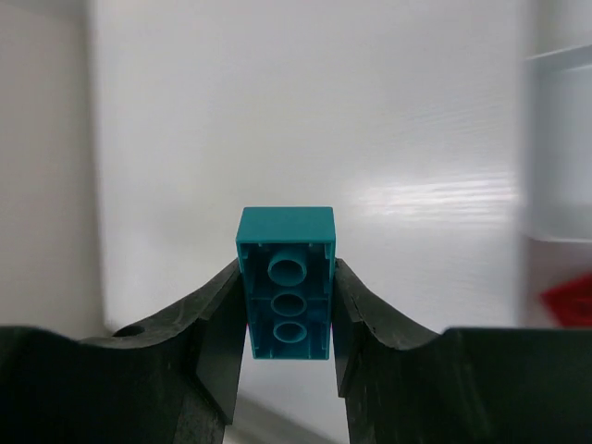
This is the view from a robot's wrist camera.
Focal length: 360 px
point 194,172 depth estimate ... 467 millimetres
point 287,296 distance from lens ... 130 millimetres
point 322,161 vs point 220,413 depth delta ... 239 millimetres
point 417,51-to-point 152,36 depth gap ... 246 millimetres
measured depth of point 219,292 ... 103 millimetres
